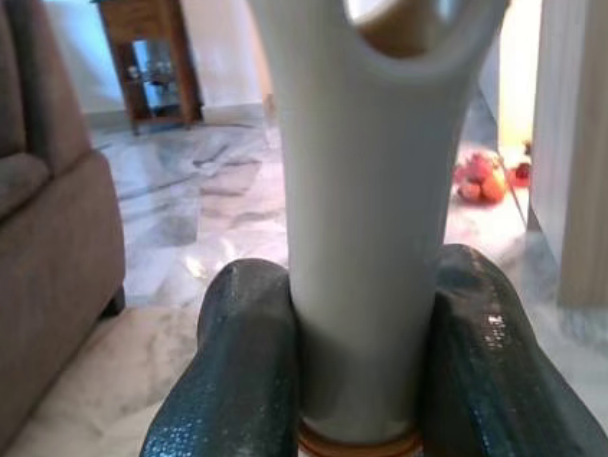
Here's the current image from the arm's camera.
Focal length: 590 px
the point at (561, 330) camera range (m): 1.315
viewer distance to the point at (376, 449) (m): 0.087
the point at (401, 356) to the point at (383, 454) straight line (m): 0.018
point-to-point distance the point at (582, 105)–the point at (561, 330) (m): 0.501
